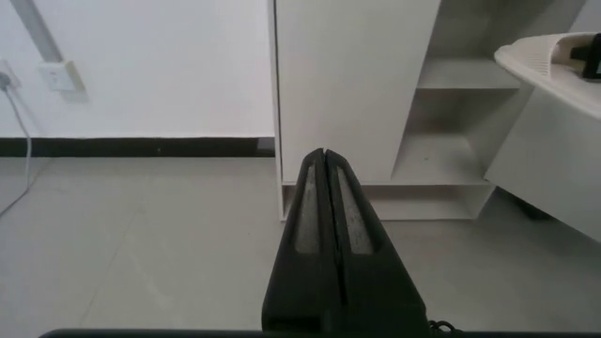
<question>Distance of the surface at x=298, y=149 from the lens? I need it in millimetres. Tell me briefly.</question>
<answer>The surface at x=298, y=149 sits 597 millimetres from the camera.</answer>
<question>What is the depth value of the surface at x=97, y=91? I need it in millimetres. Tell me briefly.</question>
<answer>The surface at x=97, y=91 appears at a camera distance of 774 millimetres.</answer>
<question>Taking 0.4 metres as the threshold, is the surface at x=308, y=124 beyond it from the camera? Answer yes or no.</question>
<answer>yes</answer>
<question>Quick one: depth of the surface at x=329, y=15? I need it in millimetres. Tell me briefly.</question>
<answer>The surface at x=329, y=15 appears at a camera distance of 436 millimetres.</answer>
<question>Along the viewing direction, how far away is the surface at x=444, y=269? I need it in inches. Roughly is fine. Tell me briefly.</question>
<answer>The distance between the lens and the surface at x=444, y=269 is 26 inches.</answer>
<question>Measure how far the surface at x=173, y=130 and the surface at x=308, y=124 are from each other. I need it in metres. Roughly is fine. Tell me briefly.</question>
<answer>distance from the surface at x=173, y=130 to the surface at x=308, y=124 is roughly 0.47 metres</answer>
